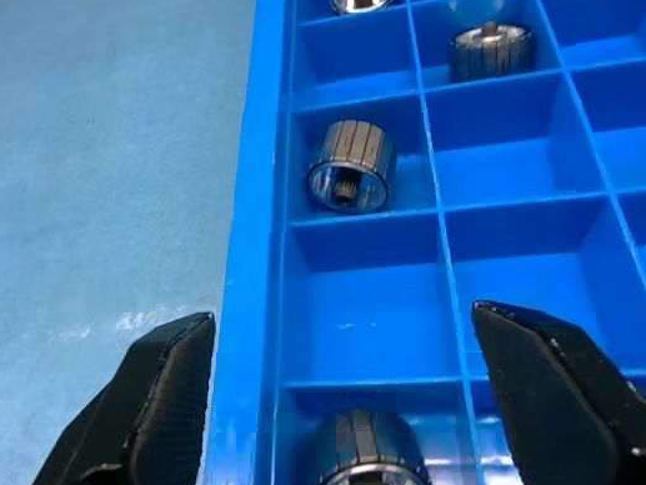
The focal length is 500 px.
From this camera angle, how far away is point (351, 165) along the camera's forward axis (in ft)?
0.605

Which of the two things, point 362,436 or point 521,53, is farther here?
point 521,53

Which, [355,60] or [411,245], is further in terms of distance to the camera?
[355,60]

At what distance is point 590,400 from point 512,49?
0.578 feet

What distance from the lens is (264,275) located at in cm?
14.2

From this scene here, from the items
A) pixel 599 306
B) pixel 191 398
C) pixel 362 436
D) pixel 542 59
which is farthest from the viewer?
pixel 542 59

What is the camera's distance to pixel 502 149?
214 mm

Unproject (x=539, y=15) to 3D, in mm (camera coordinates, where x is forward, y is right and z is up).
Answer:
(206, 88, 93)

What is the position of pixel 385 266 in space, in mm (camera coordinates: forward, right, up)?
(193, 24, -10)

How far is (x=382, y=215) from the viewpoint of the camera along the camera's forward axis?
169 mm

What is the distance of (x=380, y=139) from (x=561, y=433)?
0.137 metres

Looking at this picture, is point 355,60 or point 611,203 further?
point 355,60

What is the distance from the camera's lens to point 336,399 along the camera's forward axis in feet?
0.485

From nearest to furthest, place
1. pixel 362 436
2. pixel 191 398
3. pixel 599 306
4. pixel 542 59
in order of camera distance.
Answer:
1. pixel 191 398
2. pixel 362 436
3. pixel 599 306
4. pixel 542 59

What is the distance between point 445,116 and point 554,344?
144mm

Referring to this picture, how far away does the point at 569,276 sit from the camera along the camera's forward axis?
179 millimetres

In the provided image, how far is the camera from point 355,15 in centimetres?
22.6

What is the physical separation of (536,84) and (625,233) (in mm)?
71

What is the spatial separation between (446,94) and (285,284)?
10.0 centimetres

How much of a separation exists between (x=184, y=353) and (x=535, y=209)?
12.8 centimetres

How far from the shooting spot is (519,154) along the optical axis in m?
0.211

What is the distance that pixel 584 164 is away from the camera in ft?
0.567

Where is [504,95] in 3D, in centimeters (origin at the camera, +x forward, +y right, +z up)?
(19.5, 7.0, 5.7)
